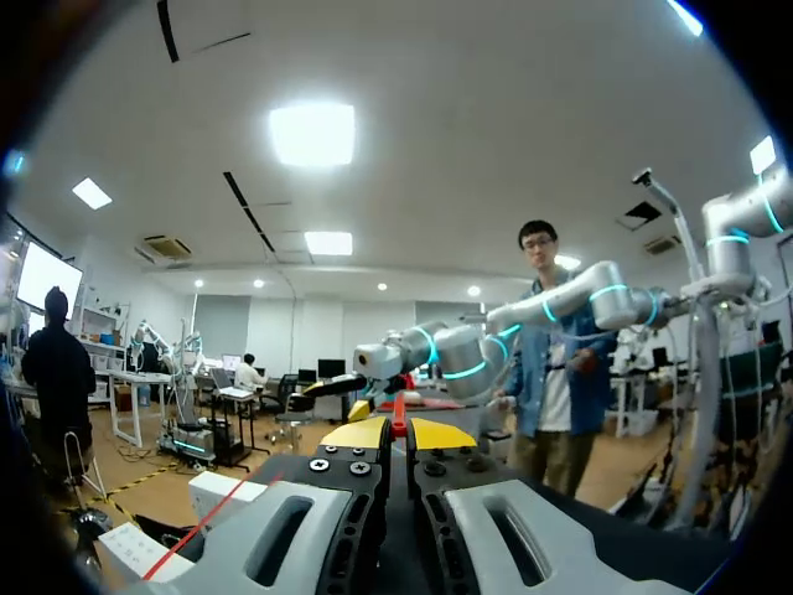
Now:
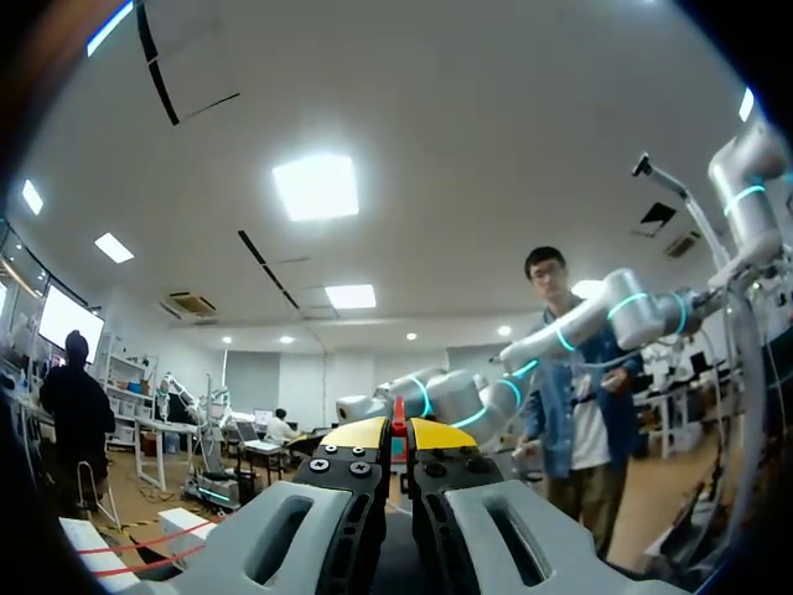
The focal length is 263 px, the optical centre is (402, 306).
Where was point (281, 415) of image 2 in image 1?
[250, 361]
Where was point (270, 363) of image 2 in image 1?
[240, 307]
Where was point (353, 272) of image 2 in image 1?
[337, 221]
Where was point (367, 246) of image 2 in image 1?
[353, 195]
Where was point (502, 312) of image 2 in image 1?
[473, 274]
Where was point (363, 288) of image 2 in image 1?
[342, 235]
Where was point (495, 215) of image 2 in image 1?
[484, 181]
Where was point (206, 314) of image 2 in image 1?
[180, 257]
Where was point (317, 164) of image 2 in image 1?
[318, 111]
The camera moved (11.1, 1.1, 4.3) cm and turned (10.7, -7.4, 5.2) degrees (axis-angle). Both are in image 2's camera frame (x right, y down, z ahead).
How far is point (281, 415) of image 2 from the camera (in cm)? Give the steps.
In image 1: (250, 361)
Lens distortion: too large to triangulate
Depth ≈ 411.4 cm
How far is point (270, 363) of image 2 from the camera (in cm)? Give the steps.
In image 1: (240, 307)
Lens distortion: too large to triangulate
Depth ≈ 531.9 cm
